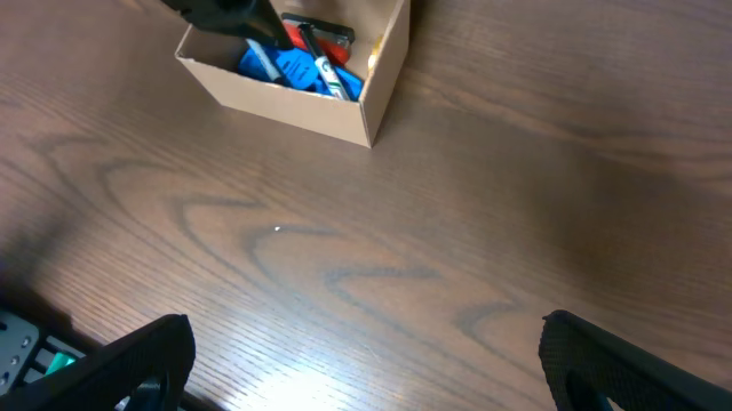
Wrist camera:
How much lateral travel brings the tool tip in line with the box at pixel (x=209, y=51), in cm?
16.5 centimetres left.

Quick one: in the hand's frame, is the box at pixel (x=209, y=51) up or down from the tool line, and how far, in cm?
5.6 centimetres up.

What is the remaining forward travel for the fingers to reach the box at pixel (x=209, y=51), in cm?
35.2 centimetres.

